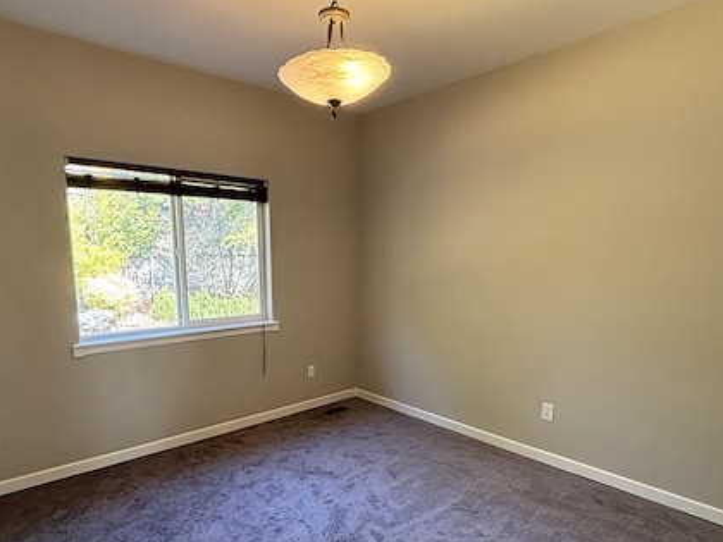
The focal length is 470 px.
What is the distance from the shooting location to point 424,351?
3921 millimetres

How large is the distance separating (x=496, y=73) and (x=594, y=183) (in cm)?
104

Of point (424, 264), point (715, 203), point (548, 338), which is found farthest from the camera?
point (424, 264)

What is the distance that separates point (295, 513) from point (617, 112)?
2871mm

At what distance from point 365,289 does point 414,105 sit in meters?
1.58

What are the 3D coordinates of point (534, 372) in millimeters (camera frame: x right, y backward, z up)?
(1161, -3247, -707)

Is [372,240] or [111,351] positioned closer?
[111,351]

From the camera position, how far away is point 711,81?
2.59 m

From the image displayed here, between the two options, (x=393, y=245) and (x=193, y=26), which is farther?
(x=393, y=245)

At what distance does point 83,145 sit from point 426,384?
2.99 meters

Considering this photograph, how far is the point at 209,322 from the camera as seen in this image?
139 inches

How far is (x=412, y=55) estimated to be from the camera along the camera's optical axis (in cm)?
320

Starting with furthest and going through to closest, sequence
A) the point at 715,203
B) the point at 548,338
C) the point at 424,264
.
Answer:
the point at 424,264 > the point at 548,338 > the point at 715,203

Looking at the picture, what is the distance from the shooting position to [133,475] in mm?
2783

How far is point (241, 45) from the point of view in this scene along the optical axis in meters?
2.96

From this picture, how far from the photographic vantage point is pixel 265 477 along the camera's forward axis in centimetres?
283

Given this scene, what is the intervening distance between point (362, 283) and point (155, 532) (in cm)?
275

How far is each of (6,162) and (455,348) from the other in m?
3.16

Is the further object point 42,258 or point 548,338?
point 548,338

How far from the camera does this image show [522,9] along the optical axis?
2.68m

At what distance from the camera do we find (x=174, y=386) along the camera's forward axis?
324 centimetres

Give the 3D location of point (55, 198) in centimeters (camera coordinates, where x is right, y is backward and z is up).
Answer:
(-180, -272, 42)

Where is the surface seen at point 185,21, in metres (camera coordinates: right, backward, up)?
(-0.96, -2.66, 1.32)
